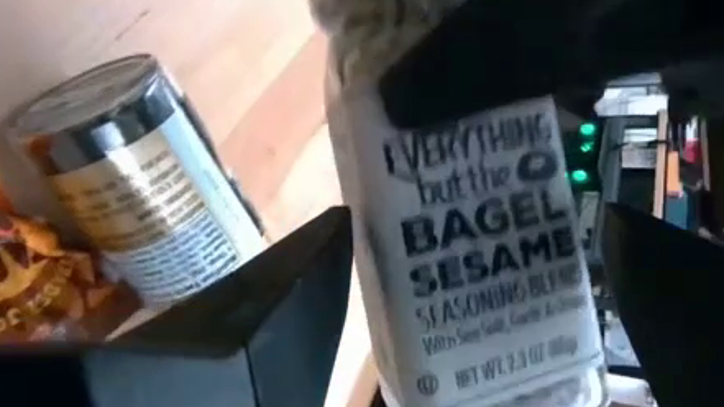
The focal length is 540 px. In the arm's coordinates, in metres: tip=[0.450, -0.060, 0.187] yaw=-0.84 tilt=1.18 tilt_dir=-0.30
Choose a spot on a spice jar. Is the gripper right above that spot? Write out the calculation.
Spice jar: pixel (486, 227)
Spot straight below the gripper: (468, 235)
Error right in the image ≈ -0.004 m
Error up in the image ≈ 0.002 m
Image right, in the arm's axes = (cos(yaw), sin(yaw)) = (cos(-0.84), sin(-0.84)) = (0.667, -0.745)
Image up, in the arm's axes = (-sin(yaw), cos(yaw)) = (0.745, 0.667)
Move = error right × image right + error up × image up = -0.004 × (0.667, -0.745) + 0.002 × (0.745, 0.667) = (-0.001, 0.004) m
Goal = tip + move = (0.450, -0.060) + (-0.001, 0.004) = (0.449, -0.056) m
Distance to move = √((-0.001)² + 0.004²) = 0.004 m
Lined up (within 0.02 m)? 0.004 < 0.02, so yes
